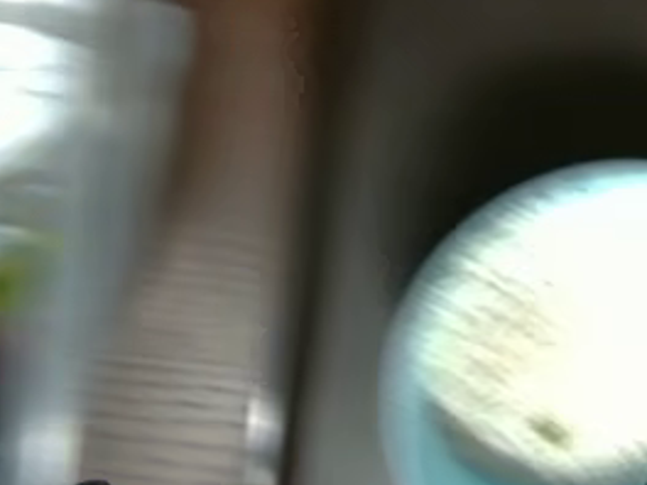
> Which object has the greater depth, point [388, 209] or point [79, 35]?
Point [388, 209]
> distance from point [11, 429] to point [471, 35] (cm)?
18.3 centimeters
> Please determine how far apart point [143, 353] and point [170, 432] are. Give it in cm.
2.6 centimeters
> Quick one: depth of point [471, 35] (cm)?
22.5 centimeters
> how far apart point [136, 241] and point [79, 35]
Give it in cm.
6.3 centimeters
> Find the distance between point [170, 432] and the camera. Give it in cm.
25.1 centimeters
